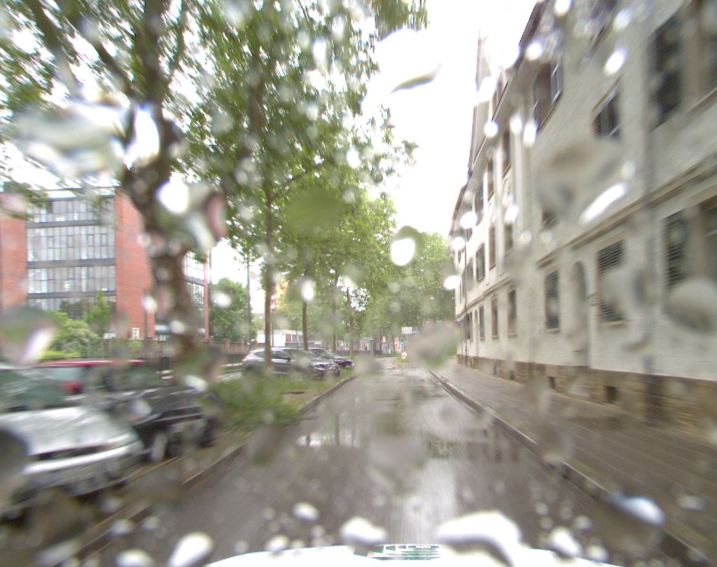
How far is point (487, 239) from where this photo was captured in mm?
23682

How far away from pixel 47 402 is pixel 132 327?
53321mm

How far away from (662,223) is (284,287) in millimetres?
26020

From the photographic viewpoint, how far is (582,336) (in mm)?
12821

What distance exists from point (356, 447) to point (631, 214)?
6.46m

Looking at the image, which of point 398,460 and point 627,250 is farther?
point 627,250

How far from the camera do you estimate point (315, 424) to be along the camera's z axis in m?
11.4

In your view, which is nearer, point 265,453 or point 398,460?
point 398,460

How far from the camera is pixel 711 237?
739cm

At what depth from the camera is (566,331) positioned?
13165 millimetres

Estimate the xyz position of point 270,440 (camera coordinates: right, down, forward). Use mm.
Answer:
(-1620, 2942, 9701)

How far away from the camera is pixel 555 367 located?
13844 mm

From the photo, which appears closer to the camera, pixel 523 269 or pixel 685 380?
pixel 685 380

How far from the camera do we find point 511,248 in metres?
19.2

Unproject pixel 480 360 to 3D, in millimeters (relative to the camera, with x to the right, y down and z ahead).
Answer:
(6430, 3938, 26420)

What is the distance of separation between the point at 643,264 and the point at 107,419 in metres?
8.67

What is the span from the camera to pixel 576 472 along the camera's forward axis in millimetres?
5641

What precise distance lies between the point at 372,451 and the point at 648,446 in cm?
401

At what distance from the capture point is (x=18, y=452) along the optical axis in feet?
15.1

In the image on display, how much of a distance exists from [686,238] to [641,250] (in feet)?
5.02

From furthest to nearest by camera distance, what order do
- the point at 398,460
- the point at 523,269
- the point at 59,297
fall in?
the point at 59,297
the point at 523,269
the point at 398,460

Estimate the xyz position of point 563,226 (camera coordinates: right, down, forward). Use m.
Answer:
(5.38, -1.43, 13.53)

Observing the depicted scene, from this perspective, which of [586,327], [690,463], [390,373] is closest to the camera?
[690,463]
